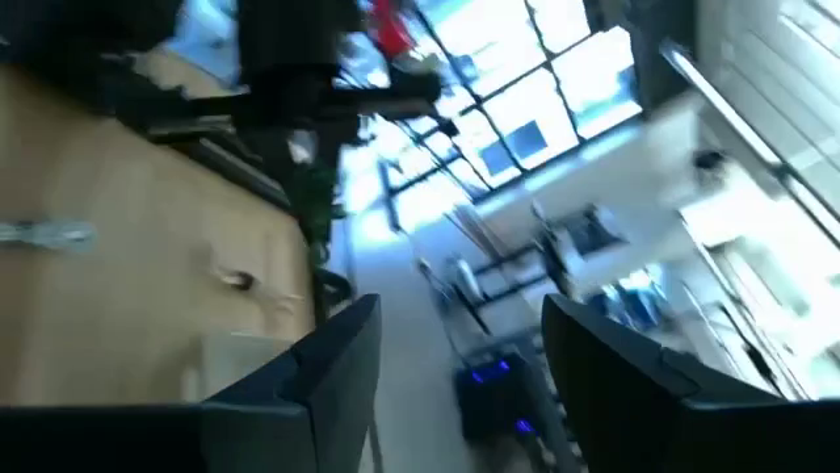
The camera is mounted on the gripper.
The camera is 382mm above the tabletop.
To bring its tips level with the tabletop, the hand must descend 351mm.
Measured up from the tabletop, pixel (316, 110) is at 290mm.
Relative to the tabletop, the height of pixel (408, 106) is 333mm.
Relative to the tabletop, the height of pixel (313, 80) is 298mm.
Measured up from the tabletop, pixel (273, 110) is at 273mm.
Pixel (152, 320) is 0mm above the tabletop.
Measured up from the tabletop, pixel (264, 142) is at 259mm.
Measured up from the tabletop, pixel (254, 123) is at 261mm.
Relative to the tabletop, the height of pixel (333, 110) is 297mm.
